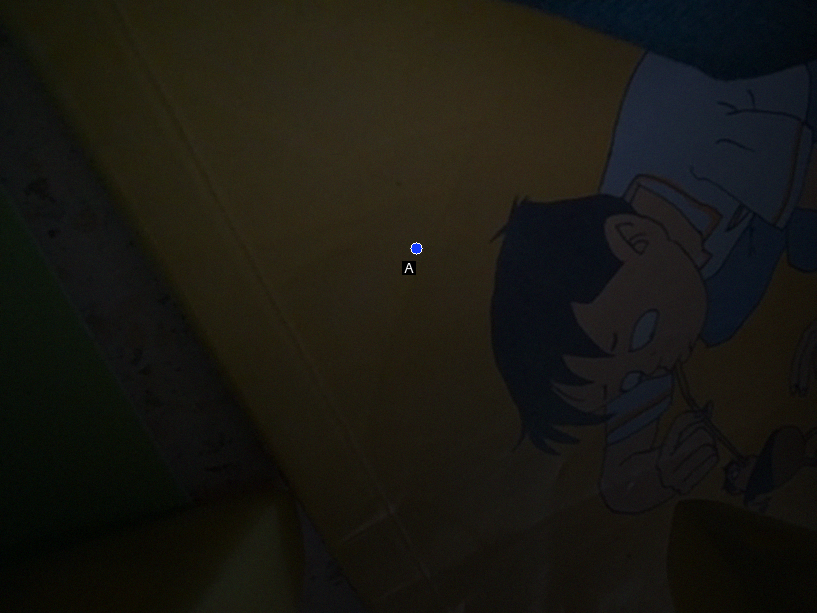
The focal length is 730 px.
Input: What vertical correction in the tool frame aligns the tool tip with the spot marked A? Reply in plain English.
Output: Roughly 3.6 centimeters up.
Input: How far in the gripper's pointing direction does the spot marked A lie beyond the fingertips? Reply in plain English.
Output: The spot marked A is 0.9 centimeters ahead.
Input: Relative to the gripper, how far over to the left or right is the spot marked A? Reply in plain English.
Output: Roughly 0.8 centimeters to the left for the spot marked A.
